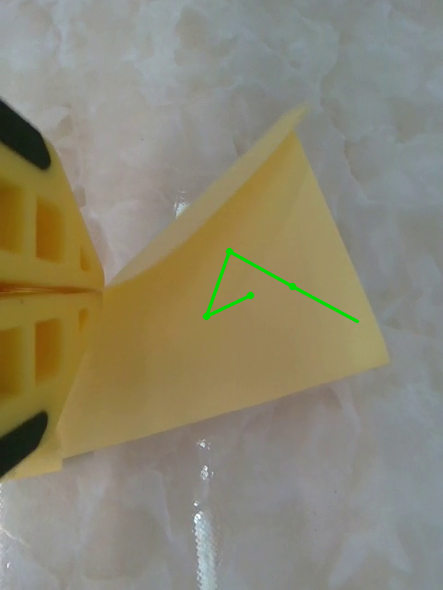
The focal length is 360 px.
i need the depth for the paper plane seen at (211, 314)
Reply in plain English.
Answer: Depth: 13 cm.
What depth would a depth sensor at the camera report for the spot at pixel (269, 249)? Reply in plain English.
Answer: 14 cm, roughly.
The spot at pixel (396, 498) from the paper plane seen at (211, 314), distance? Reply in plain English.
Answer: Approximately 8 cm.
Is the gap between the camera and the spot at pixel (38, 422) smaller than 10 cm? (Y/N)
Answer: Y
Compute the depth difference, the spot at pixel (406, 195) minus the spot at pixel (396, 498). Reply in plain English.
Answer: 3 cm behind.
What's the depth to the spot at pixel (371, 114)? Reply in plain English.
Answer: I'd estimate 15 cm.
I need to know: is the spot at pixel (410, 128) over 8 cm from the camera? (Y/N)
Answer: Y
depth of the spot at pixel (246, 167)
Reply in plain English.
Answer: Roughly 15 cm.
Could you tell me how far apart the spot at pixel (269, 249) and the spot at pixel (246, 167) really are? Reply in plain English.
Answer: Roughly 4 cm.
